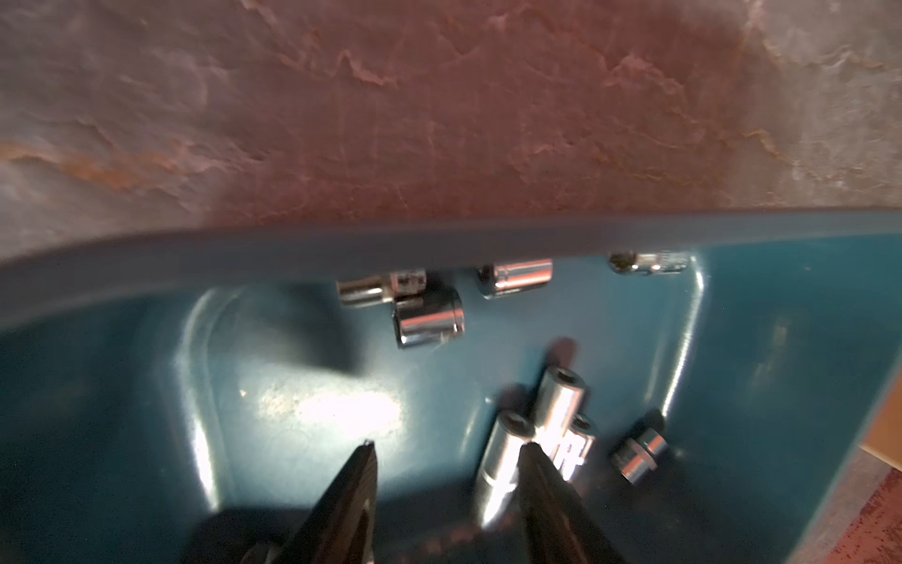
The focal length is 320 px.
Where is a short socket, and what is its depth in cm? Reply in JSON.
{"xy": [427, 316], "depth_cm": 9.7}
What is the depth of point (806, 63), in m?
0.140
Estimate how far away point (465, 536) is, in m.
0.151
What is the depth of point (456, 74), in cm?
9.6
